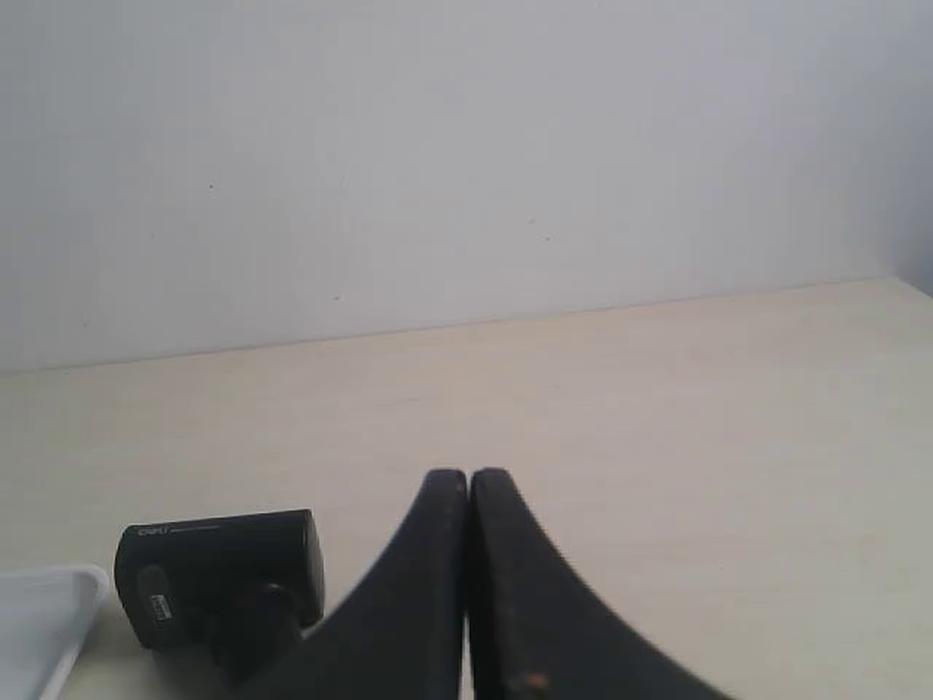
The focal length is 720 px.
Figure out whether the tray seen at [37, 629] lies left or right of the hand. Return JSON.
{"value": "left"}
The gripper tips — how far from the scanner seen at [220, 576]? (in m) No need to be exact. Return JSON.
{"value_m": 0.27}
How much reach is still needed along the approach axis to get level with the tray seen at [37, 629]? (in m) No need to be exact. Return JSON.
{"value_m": 0.22}
